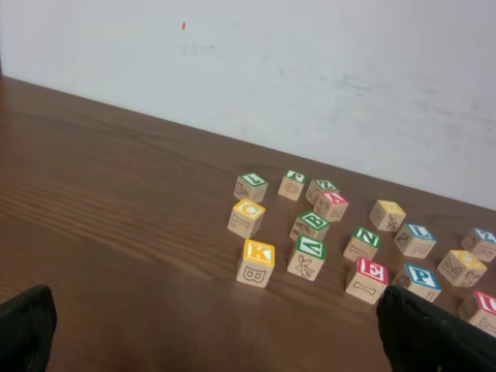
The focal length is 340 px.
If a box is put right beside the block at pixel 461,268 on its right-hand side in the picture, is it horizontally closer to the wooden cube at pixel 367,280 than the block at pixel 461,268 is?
No
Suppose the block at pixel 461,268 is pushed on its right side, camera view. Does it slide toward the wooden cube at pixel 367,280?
Yes
